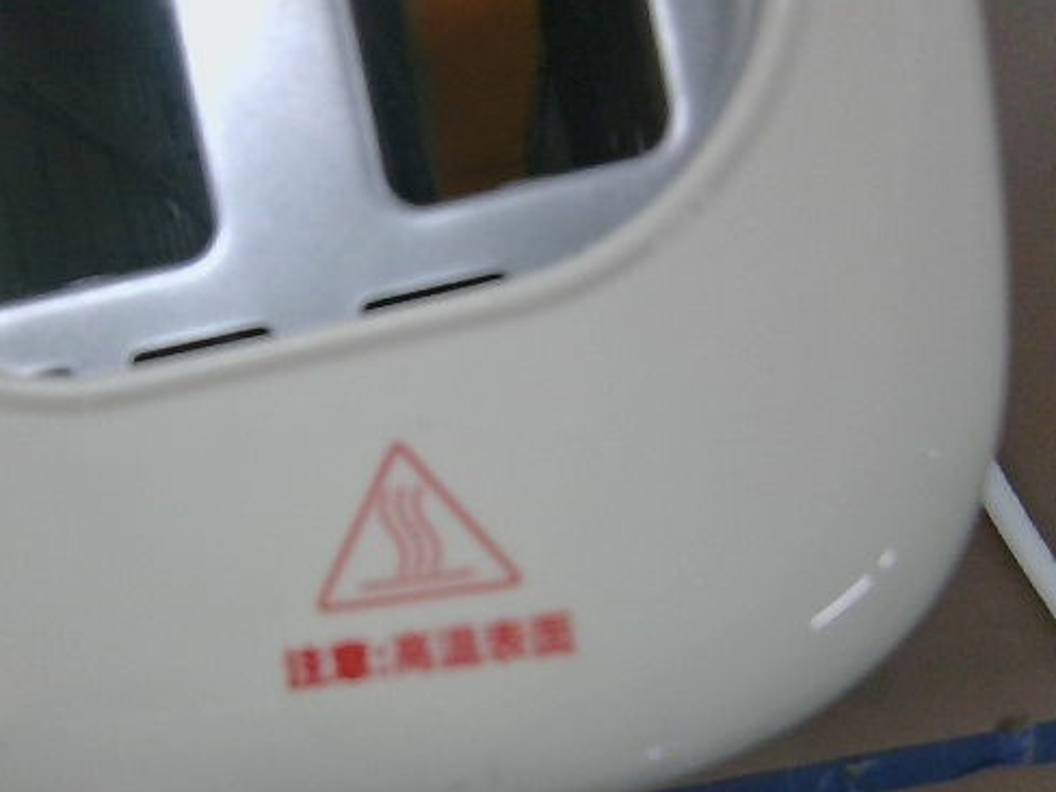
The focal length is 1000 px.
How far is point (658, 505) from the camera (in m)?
0.087
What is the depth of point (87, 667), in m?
0.091
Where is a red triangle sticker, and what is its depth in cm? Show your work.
Position in the image: (416, 544)
Edges: (400, 443), (421, 600)
Size in the image = √((421 − 400)² + (600 − 443)²) = 158 px
True size ≈ 1.4 cm
Distance = focal length × true size ÷ size in the image = 1000 × 1.4 ÷ 158 = 8.9 cm
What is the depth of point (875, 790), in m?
0.239
